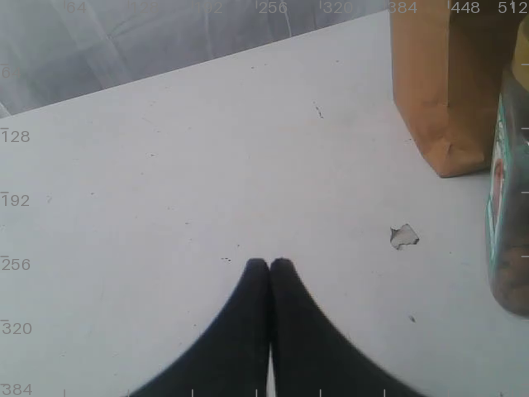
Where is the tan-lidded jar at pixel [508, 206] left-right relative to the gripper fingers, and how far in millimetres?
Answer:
right by 116
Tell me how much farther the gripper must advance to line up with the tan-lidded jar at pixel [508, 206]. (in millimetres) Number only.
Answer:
79
